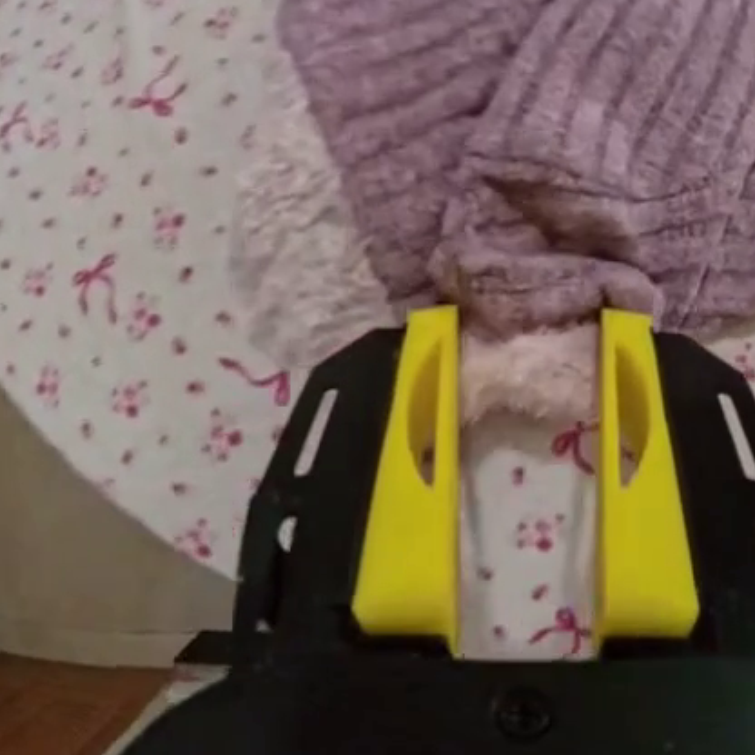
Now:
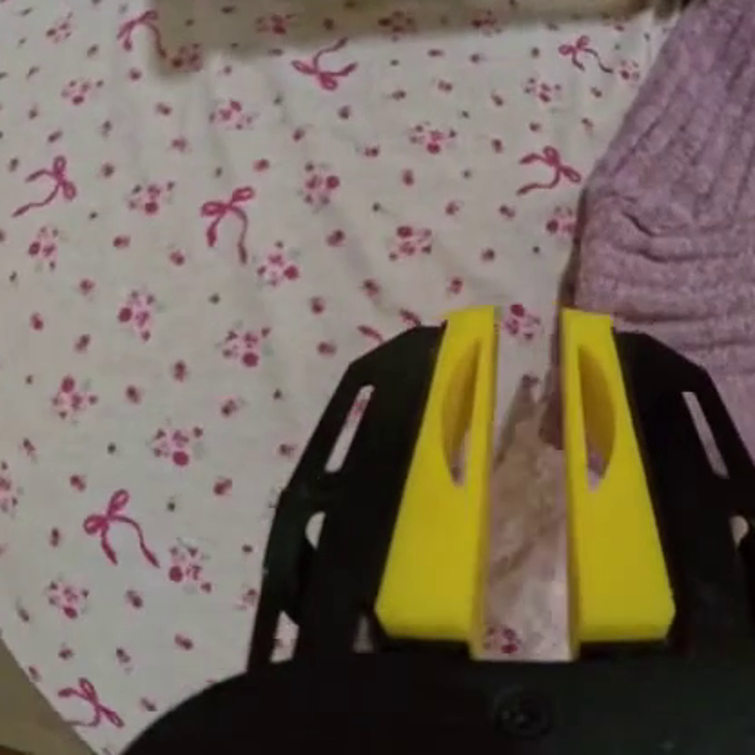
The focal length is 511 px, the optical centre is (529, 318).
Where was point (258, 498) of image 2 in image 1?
[103, 72]
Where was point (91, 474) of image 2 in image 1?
[12, 105]
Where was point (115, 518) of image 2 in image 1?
[20, 125]
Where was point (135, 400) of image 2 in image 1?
[44, 49]
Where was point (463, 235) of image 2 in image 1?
out of view
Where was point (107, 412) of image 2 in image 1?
[28, 64]
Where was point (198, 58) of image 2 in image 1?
out of view
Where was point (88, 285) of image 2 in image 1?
[27, 7]
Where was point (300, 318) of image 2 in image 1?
out of view
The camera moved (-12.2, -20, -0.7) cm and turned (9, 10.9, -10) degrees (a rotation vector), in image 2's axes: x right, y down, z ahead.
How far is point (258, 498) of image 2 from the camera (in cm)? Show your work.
Match in image 1: (103, 72)
Lens distortion: too large to triangulate
Depth: about 16.9 cm
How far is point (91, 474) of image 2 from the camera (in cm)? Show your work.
Match in image 1: (12, 105)
Lens distortion: too large to triangulate
Depth: about 14.7 cm
